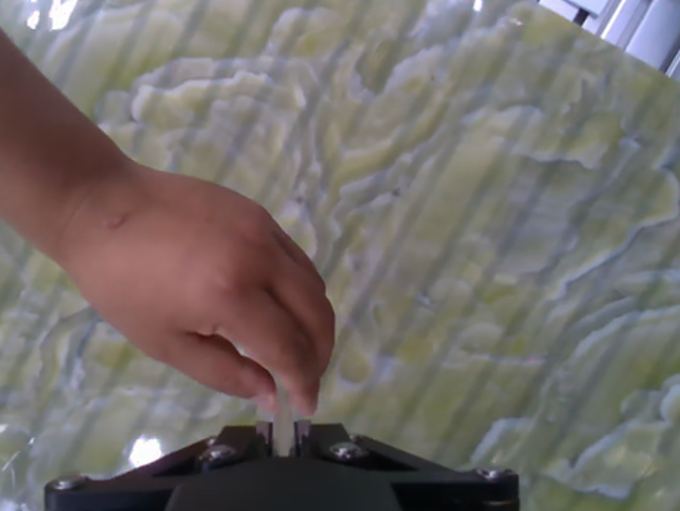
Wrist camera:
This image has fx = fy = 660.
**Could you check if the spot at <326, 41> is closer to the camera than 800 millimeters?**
Yep.

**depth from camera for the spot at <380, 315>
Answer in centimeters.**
56.1 centimeters.

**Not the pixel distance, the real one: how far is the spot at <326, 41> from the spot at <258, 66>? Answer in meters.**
0.060 meters.

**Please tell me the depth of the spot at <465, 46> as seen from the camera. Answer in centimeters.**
54.1 centimeters.

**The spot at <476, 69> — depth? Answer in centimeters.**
54.3 centimeters.

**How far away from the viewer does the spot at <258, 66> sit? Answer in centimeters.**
54.1 centimeters.

